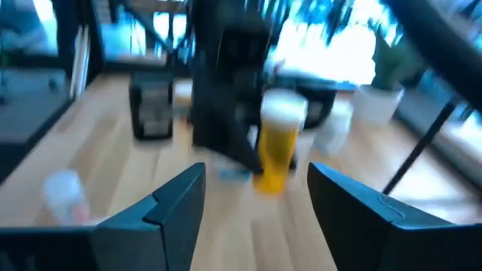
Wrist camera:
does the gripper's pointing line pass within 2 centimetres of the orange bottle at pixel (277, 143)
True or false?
true
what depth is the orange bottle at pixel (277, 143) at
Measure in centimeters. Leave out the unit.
13.9
